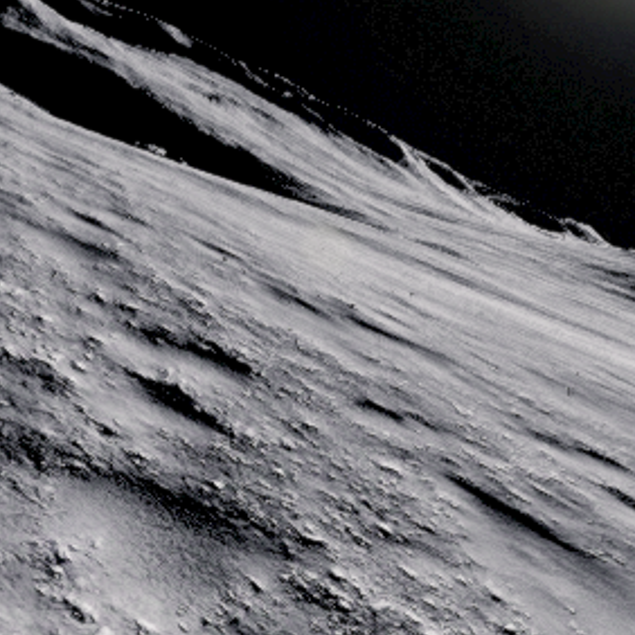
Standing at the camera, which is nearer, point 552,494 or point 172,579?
point 172,579

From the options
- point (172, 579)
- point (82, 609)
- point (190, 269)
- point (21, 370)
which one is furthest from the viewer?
point (190, 269)

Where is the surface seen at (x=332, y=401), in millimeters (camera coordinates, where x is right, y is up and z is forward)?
(82, -647, 5398)

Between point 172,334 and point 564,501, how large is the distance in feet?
10.3

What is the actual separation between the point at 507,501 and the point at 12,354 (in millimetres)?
3365

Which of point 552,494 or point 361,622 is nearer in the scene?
point 361,622

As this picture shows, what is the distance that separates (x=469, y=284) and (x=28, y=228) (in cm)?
4822

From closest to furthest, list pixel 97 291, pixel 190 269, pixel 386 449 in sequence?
pixel 386 449, pixel 97 291, pixel 190 269

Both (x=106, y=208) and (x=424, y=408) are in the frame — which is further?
(x=106, y=208)

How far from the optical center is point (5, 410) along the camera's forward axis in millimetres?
3240

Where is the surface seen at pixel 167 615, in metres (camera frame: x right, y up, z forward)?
(-0.54, -1.07, 2.45)

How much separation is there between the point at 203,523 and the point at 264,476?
2.37 ft

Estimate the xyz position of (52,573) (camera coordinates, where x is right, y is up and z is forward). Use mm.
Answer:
(-935, -905, 2375)

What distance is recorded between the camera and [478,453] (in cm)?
574

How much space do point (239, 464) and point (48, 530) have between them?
136cm

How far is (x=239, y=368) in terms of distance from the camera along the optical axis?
17.2 ft

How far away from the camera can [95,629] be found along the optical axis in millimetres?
2226

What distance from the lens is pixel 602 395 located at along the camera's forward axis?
10.9m

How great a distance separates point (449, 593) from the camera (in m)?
3.49

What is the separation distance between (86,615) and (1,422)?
1224 millimetres

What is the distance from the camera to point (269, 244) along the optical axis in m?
11.6

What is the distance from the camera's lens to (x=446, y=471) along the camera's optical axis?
5047mm

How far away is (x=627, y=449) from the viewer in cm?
814
